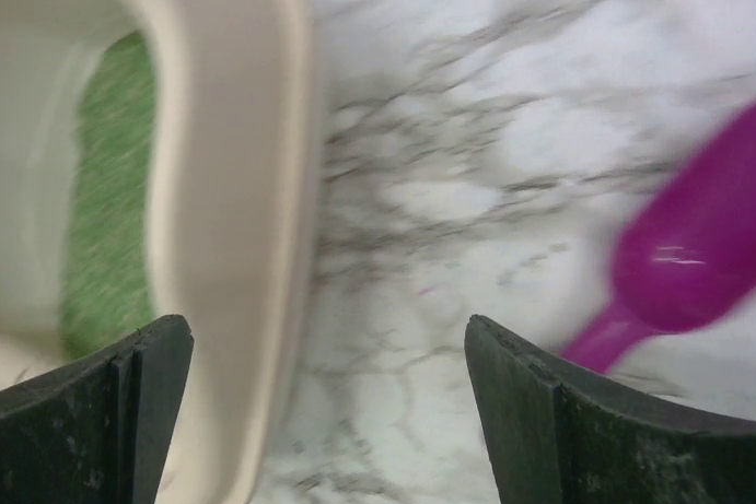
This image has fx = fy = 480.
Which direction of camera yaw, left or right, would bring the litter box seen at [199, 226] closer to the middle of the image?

left

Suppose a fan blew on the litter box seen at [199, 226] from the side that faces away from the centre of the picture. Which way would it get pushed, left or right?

right

